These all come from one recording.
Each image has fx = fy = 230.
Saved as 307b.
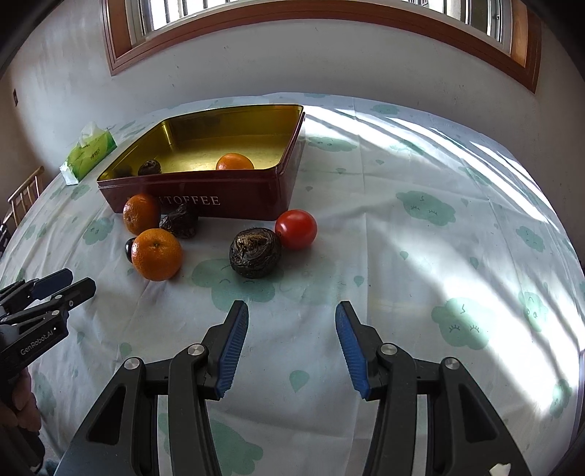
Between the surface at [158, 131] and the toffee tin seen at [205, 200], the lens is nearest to the toffee tin seen at [205, 200].
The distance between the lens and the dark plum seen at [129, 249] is 15.5 centimeters.
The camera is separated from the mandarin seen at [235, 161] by 20.4 centimeters.
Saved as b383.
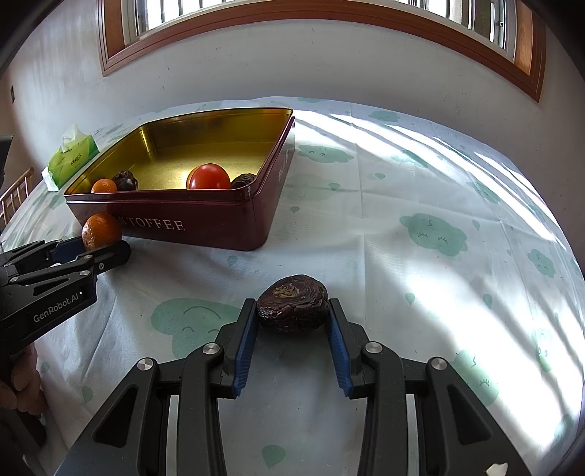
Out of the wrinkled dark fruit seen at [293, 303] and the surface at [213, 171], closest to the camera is the wrinkled dark fruit seen at [293, 303].
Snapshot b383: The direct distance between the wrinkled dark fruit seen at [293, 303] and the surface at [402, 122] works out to 42.5 centimeters.
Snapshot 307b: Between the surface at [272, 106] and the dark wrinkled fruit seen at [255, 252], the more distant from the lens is the surface at [272, 106].
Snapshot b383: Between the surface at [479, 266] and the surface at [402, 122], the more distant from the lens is the surface at [402, 122].
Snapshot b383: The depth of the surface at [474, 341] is 10.5 centimeters.
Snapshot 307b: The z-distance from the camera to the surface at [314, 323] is 13.8 centimeters.
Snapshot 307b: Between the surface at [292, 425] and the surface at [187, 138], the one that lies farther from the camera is the surface at [187, 138].
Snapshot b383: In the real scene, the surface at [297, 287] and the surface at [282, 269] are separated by 3.7 centimeters, point to point.
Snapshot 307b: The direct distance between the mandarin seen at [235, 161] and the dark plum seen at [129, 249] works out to 12.9 centimeters.
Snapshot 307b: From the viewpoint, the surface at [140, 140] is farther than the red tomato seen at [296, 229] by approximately 9.3 centimeters.
